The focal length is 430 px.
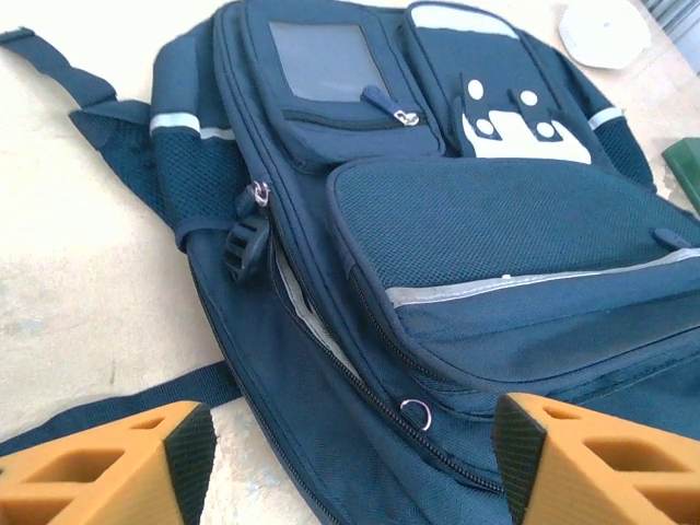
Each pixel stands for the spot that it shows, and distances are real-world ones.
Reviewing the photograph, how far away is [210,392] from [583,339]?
194 millimetres

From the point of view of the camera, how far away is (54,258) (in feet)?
0.828

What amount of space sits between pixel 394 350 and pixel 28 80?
0.321 m

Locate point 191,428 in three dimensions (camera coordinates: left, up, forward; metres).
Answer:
(0.030, -0.033, 0.083)

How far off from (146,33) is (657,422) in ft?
1.452

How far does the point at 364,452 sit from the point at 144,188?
210 millimetres

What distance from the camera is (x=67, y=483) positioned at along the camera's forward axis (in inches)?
2.37

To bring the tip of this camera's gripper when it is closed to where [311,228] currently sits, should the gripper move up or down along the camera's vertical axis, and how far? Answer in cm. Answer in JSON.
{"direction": "up", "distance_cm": 5.0}

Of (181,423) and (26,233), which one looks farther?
(26,233)

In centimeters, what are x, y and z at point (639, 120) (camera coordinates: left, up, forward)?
(-36.4, 17.2, 52.2)

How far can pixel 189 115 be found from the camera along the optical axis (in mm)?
267

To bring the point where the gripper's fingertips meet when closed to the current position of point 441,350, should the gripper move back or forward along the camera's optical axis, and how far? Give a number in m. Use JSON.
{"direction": "forward", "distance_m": 0.064}

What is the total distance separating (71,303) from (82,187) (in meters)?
0.080

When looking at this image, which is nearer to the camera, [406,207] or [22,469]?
[22,469]

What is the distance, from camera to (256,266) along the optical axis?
0.741 feet

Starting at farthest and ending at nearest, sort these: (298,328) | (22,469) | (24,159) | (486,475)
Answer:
(24,159)
(298,328)
(486,475)
(22,469)

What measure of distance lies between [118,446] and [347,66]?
0.301 metres

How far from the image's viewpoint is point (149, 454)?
67mm

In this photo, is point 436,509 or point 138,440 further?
point 436,509

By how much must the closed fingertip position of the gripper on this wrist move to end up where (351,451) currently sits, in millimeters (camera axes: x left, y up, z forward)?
(-2, -53, 99)

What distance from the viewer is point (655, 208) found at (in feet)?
0.891

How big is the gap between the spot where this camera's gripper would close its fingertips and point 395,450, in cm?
8.8

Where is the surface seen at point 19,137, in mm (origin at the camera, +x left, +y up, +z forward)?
(215, 81, 278)

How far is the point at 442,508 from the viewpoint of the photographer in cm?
16.1

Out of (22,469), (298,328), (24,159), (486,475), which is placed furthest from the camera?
(24,159)

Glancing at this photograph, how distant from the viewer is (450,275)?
0.187 m

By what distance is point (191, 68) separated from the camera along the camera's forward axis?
0.928 feet
